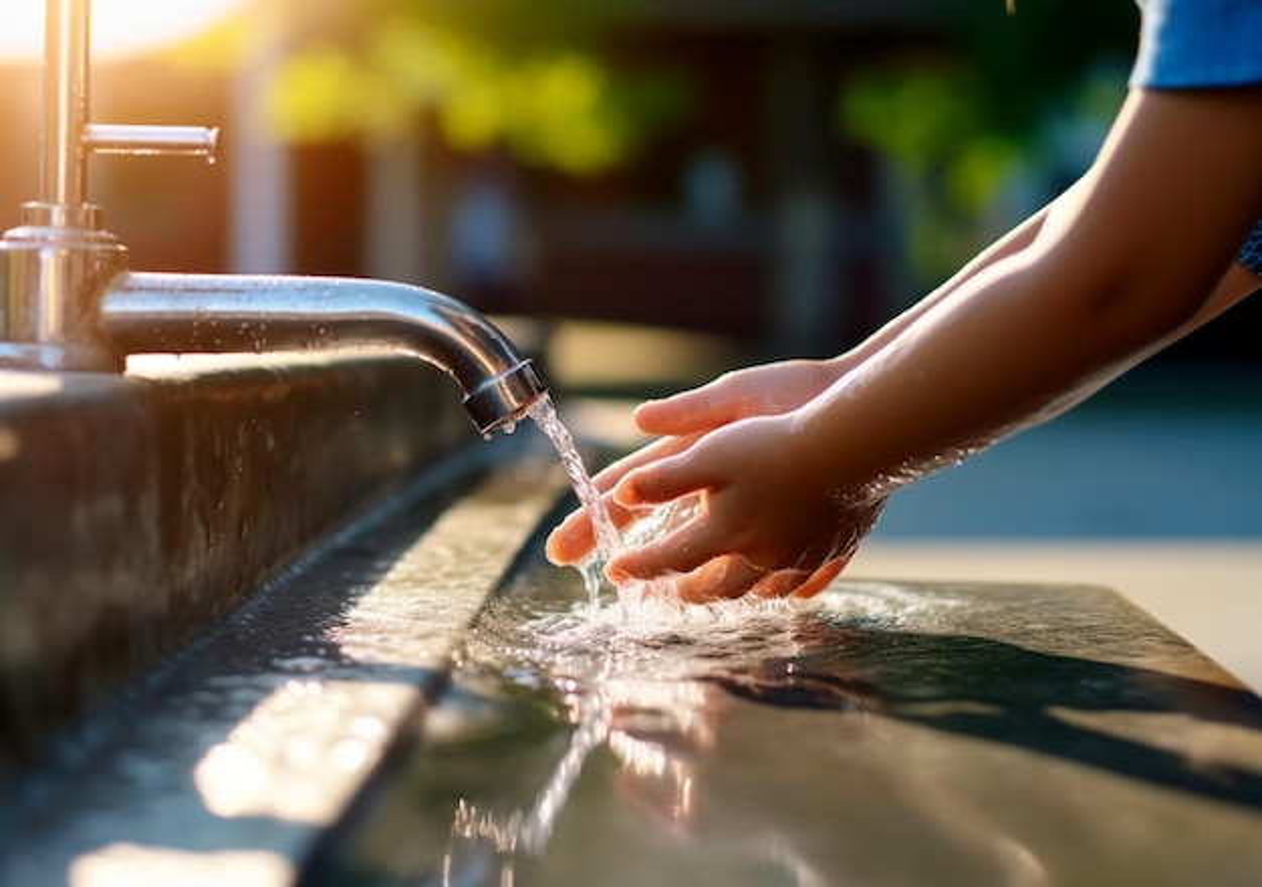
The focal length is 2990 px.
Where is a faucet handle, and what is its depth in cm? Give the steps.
Location: (150, 140)
Endpoints: (83, 138), (218, 144)
Size in pixels = √((218 − 83)² + (144 − 138)²) = 135 px
Real size ≈ 5.8 cm
Distance from the camera = focal length × real size ÷ size in pixels = 2990 × 5.8 ÷ 135 = 128.5 cm
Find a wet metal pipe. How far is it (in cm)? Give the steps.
Location: (323, 329)
Endpoints: (105, 293), (529, 361)
Size in pixels = √((529 − 105)² + (361 − 293)²) = 429 px
Real size ≈ 18.1 cm
Distance from the camera = focal length × real size ÷ size in pixels = 2990 × 18.1 ÷ 429 = 126.2 cm
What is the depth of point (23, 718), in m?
1.017
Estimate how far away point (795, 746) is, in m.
1.096
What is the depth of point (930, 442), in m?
1.178
